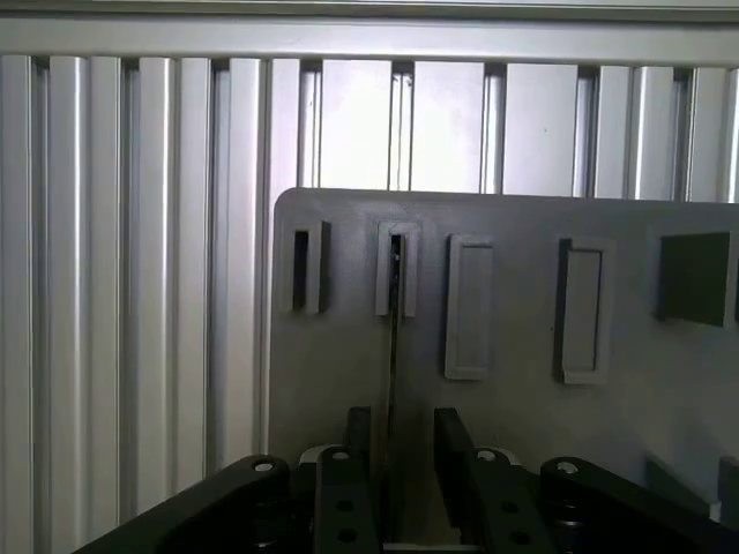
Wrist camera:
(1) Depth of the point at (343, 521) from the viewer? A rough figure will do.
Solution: Depth: 0.08 metres.
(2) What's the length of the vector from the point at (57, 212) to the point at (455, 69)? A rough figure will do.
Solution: Looks like 0.19 metres.
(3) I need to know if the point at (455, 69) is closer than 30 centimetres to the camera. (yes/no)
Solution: yes
